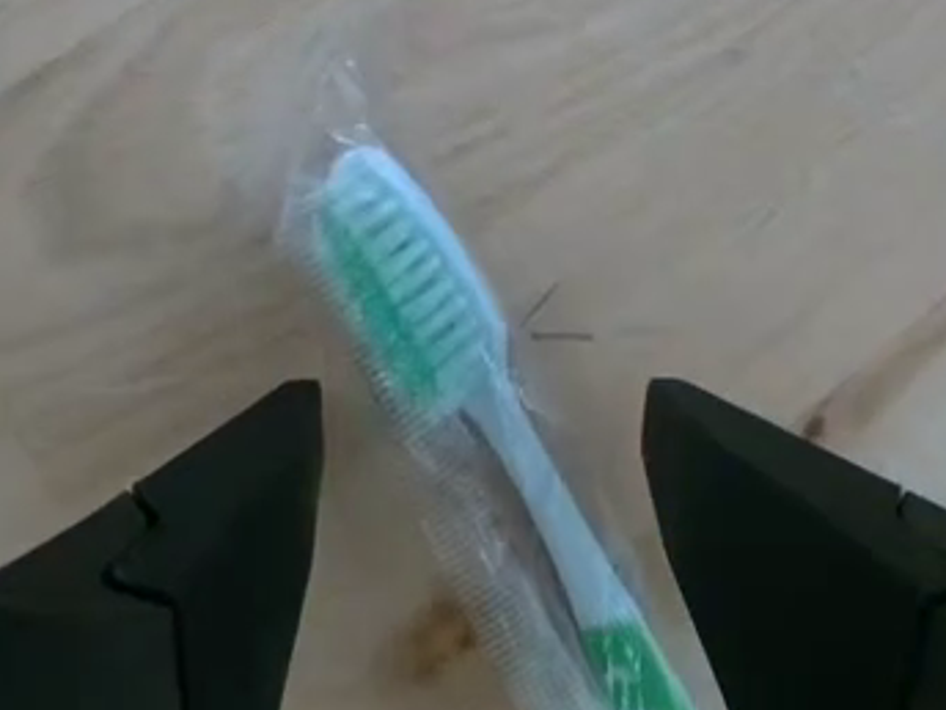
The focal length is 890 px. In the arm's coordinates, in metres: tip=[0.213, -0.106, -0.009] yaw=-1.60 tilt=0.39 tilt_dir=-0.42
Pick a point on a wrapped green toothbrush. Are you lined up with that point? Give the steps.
Wrapped green toothbrush: pixel (457, 411)
Going straight down, the gripper lands at: (473, 406)
Error right in the image: about -0.002 m
Error up in the image: about 0.000 m
Image right, in the arm's axes = (cos(yaw), sin(yaw)) = (cos(-1.60), sin(-1.60)) = (-0.029, -1.000)
Image up, in the arm's axes = (-sin(yaw), cos(yaw)) = (1.000, -0.029)
Move = error right * image right + error up * image up = -0.002 * (-0.029, -1.000) + 0.000 * (1.000, -0.029) = (0.000, 0.002) m
Goal = tip + move = (0.213, -0.106) + (0.000, 0.002) = (0.213, -0.104) m
Distance to move = sqrt(0.000^2 + 0.002^2) = 0.002 m
Lined up (within 0.02 m)? 0.002 < 0.02, so yes
